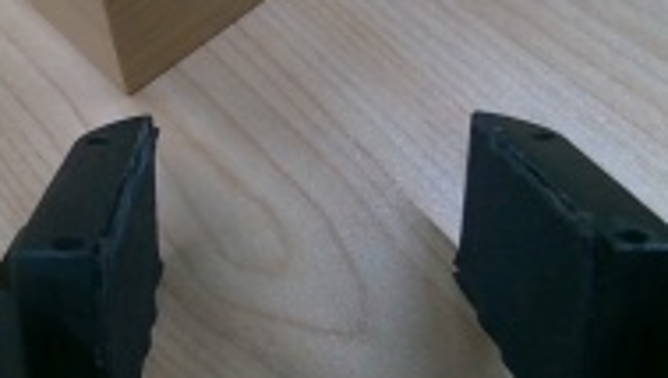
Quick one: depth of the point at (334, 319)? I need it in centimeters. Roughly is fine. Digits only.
11

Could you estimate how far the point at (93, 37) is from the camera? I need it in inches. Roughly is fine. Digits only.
4

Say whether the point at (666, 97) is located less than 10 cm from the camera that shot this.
No.

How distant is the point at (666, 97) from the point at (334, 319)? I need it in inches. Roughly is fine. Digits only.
3

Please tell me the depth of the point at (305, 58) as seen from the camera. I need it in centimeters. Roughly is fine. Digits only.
13

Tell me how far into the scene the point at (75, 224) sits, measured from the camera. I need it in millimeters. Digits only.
67

